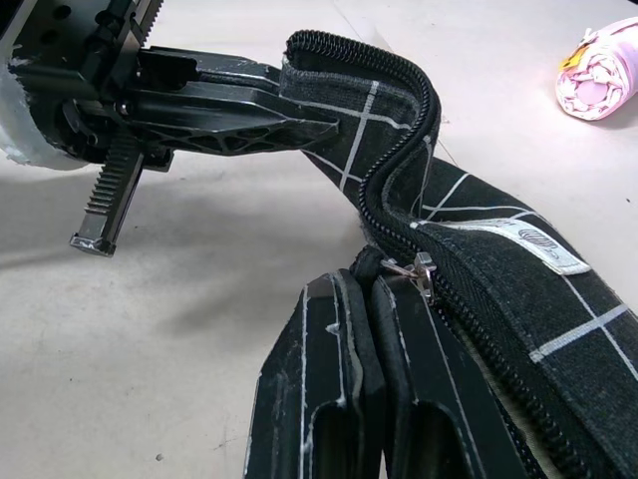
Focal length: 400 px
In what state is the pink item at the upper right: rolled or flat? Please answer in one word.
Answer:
Rolled
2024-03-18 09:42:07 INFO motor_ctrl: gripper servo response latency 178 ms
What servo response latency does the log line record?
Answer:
178 ms
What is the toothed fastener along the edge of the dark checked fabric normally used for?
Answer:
It is normally used for opening and closing a fabric item such as a pouch or case.
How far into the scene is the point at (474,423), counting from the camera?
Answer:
Around 55 mm.
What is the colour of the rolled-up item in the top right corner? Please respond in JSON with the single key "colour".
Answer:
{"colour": "pink"}
